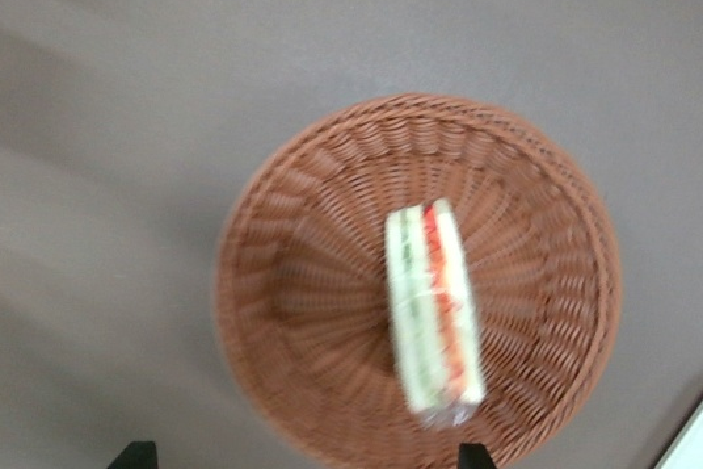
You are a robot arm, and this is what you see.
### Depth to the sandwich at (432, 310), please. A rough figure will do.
325 mm

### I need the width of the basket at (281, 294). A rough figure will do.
288 mm

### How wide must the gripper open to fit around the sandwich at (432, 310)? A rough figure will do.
55 mm

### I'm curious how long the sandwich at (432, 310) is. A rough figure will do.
156 mm

